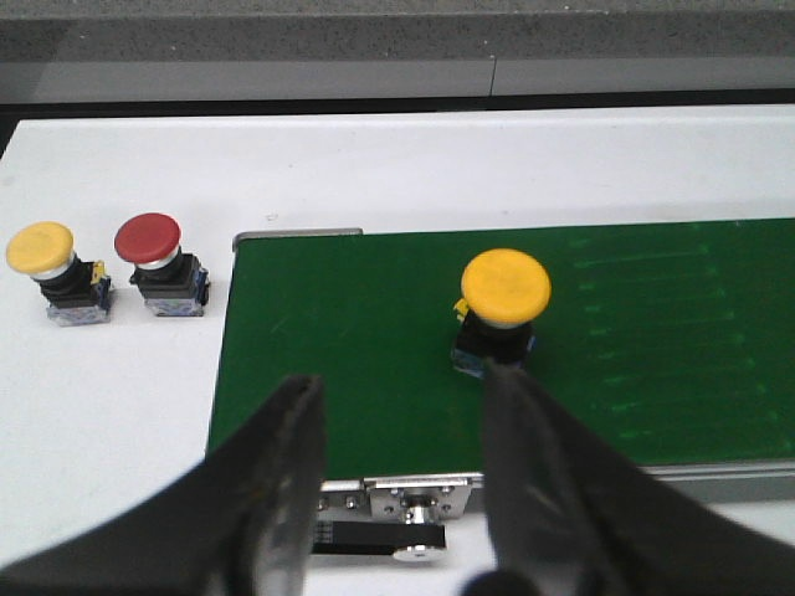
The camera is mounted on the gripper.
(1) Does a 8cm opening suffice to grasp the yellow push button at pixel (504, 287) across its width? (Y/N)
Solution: Y.
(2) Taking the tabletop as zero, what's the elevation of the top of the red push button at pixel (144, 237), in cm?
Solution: 7.3
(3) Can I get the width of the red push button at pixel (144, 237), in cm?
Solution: 3.8
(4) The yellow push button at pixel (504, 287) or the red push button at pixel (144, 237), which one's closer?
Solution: yellow push button
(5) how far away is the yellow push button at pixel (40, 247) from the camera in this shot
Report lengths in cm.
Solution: 36.4
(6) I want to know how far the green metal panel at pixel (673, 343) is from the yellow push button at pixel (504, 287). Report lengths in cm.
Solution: 11.5
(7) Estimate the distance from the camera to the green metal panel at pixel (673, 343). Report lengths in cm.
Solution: 32.9
